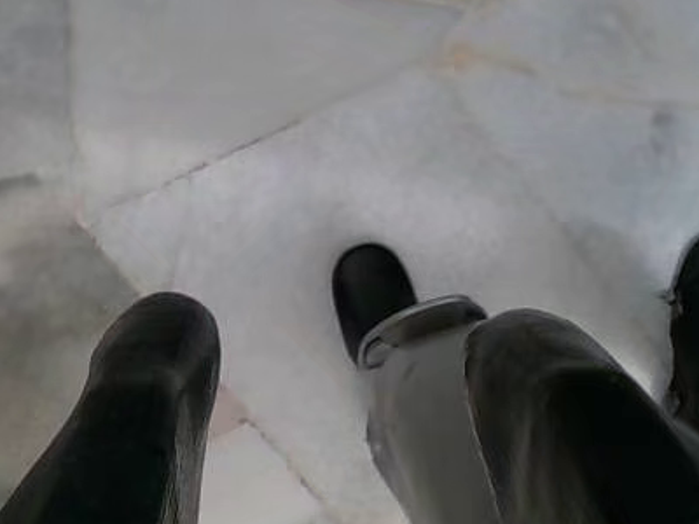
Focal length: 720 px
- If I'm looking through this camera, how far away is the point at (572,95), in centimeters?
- roughly 63 centimeters
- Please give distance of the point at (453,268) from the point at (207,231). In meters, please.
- roughly 0.22 meters
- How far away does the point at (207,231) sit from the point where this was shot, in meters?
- roughly 0.62 meters
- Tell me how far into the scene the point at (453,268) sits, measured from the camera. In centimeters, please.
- roughly 63 centimeters
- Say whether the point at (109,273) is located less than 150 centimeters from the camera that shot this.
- yes
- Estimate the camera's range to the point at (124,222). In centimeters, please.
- roughly 61 centimeters
